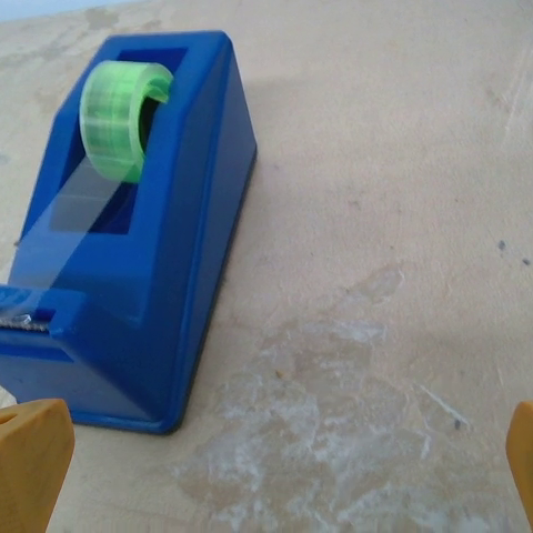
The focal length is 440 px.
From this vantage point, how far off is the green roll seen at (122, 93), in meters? 0.144 m
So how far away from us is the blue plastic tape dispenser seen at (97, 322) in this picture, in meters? 0.114 m
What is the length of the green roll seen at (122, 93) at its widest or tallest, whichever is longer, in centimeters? 4.0 cm
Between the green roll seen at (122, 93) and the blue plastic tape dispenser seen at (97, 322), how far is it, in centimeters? 7.8 cm
